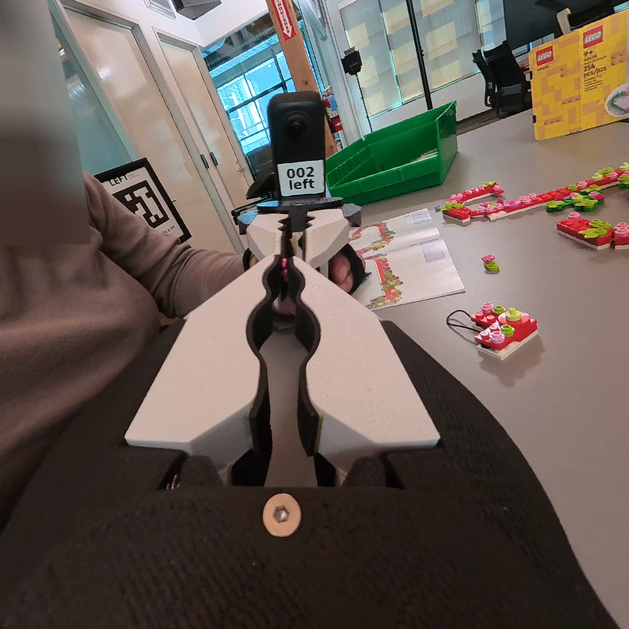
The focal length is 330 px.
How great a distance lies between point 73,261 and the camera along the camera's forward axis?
312 mm

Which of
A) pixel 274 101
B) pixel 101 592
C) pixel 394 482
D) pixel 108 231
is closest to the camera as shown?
pixel 101 592

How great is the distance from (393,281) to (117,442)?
0.296 metres

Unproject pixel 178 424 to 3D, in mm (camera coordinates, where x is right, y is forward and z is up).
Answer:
(-29, 68, -22)

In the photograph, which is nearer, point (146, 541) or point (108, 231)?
point (146, 541)

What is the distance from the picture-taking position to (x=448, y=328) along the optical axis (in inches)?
9.68

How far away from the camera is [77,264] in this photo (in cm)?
31.4

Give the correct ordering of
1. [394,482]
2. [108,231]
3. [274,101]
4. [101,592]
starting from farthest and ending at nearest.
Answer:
[108,231]
[274,101]
[394,482]
[101,592]

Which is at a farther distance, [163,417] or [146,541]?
[163,417]

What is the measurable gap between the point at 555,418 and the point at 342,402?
0.143m

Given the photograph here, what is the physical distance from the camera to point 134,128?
2.443m

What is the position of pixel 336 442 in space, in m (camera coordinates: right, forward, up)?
(0.004, 0.072, -0.027)

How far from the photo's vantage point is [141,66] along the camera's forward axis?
2667mm

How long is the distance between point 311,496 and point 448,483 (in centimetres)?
2.5

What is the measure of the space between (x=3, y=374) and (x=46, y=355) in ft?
0.098

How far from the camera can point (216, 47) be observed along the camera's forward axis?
13.062 feet

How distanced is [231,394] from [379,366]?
0.119ft

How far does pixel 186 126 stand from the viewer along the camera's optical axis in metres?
3.048

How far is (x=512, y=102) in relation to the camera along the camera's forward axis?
3208mm

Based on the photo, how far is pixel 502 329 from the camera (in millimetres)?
205

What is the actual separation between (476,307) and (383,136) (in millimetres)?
685

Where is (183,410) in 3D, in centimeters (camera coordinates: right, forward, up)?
(-2.9, 7.0, -2.0)
